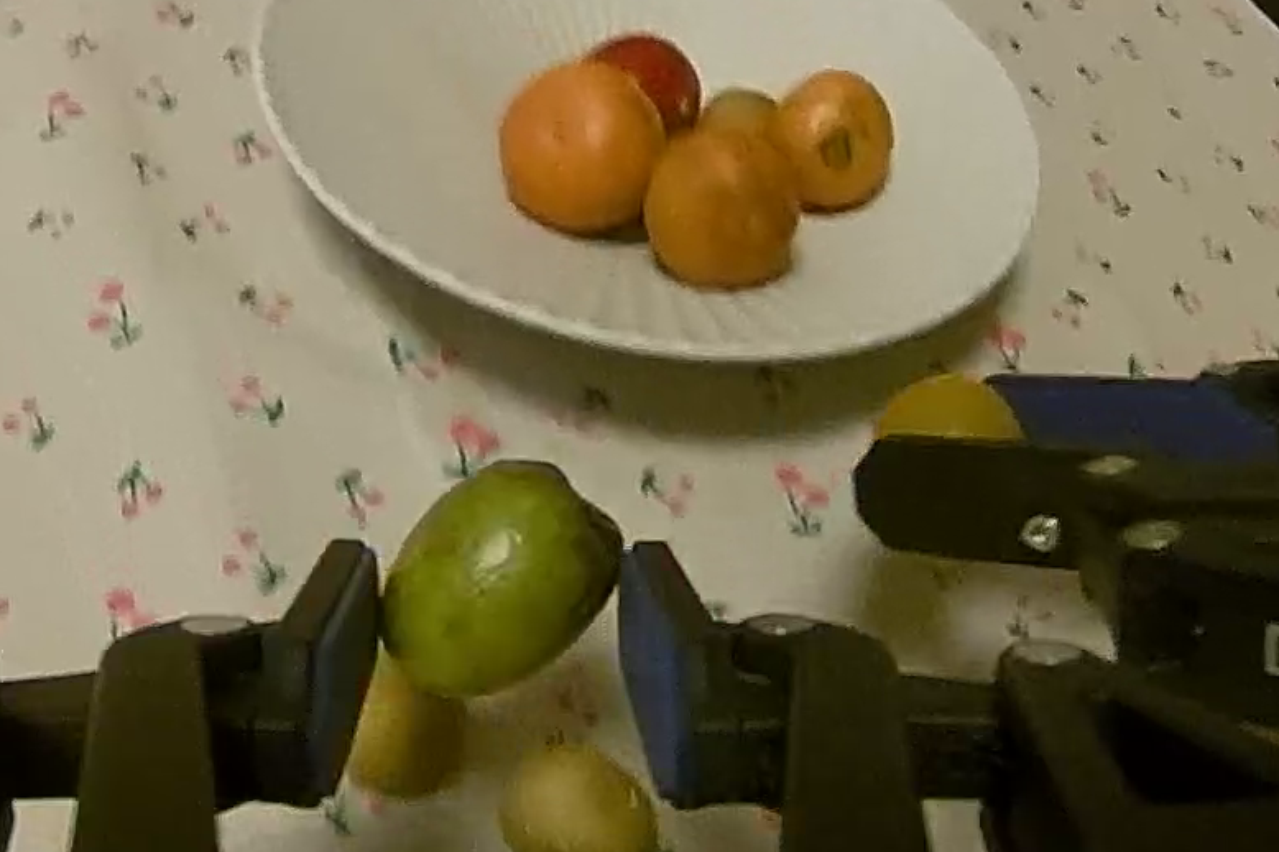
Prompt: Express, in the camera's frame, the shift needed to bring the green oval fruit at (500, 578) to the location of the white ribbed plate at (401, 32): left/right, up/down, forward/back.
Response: 2.8 centimeters to the left, then 10.6 centimeters up, then 19.5 centimeters forward.

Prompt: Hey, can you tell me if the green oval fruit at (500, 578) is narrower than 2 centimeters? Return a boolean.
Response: False

